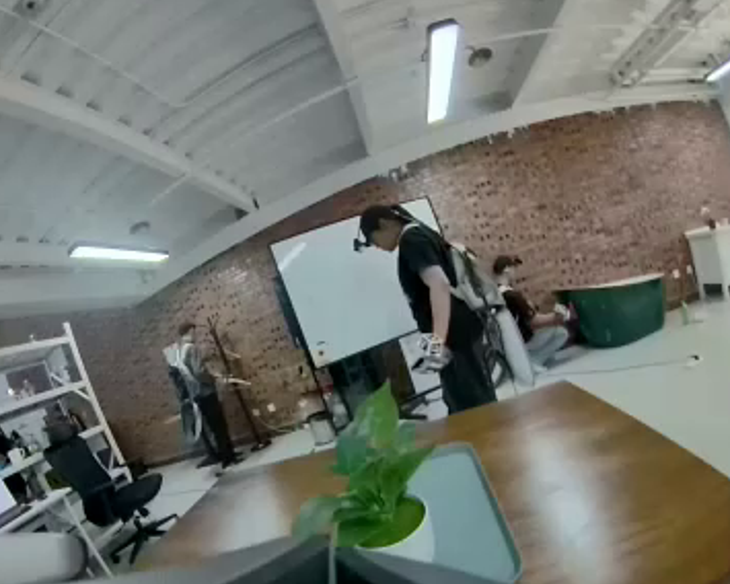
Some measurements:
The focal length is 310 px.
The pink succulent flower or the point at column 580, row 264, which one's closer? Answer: I can't tell, because I don't see any pink succulent flower.
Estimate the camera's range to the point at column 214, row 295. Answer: The depth is 3.88 m.
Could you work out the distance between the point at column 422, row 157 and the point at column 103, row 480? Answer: Best guess: 4.46 m.
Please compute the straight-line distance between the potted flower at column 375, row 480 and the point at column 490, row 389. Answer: About 1.30 m apart.
